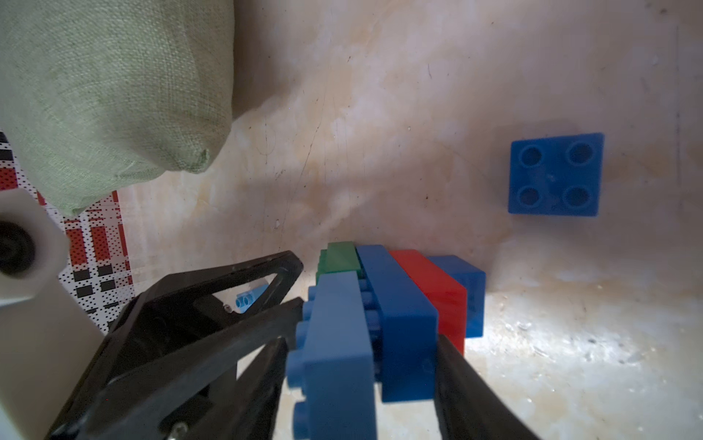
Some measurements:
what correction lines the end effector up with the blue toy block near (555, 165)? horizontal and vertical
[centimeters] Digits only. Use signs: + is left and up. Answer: -8.7, 5.9
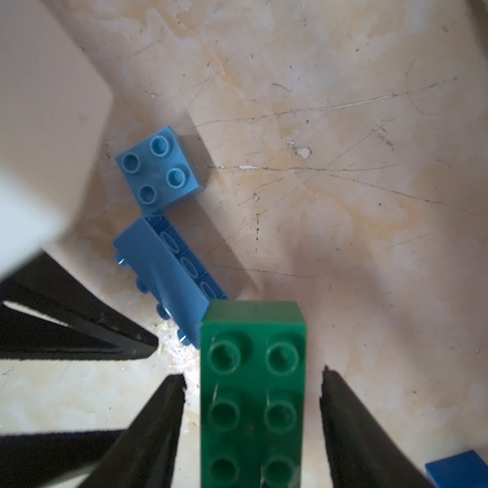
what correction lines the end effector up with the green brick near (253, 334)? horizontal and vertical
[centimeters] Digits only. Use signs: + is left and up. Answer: -0.1, 2.7
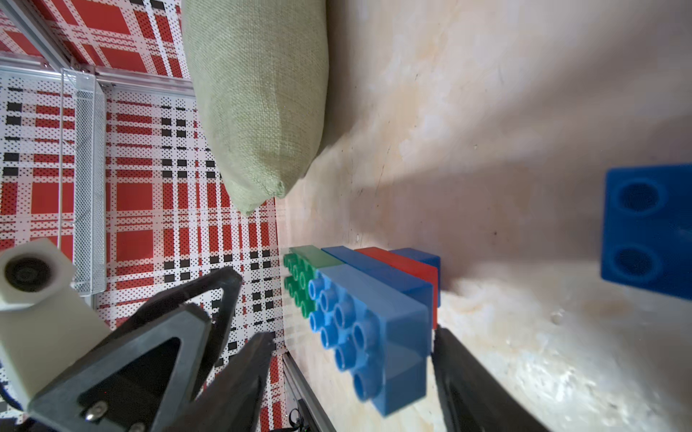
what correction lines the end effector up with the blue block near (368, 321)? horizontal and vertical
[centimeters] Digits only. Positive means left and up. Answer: -0.7, 2.0
